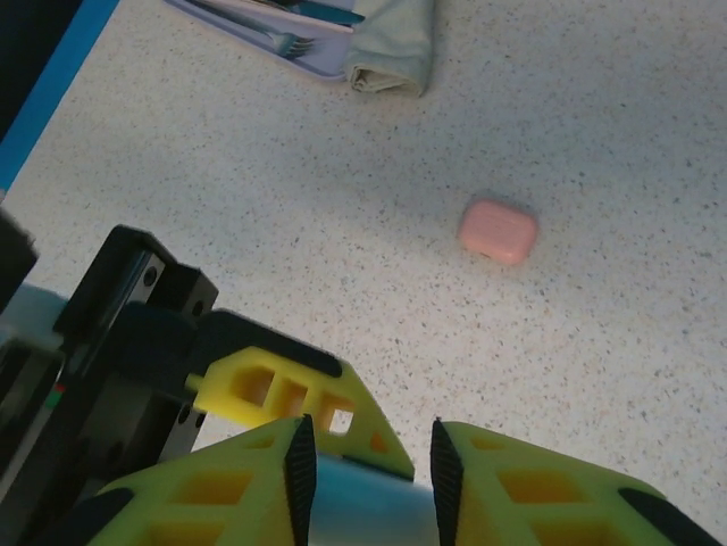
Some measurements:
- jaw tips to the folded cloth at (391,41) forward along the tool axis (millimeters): 401
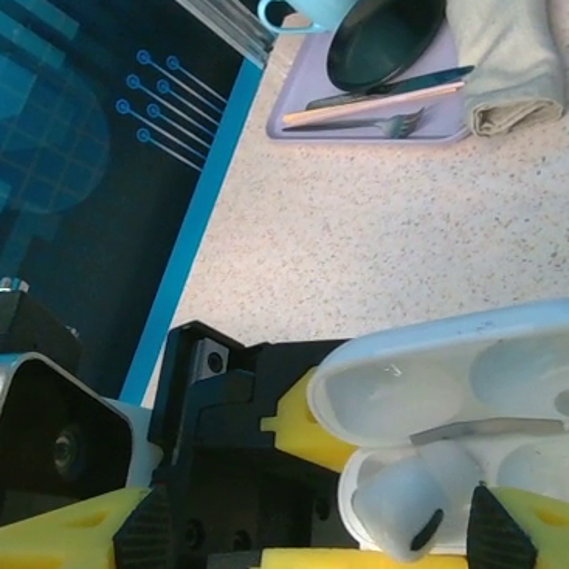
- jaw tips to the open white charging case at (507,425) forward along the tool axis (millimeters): 16
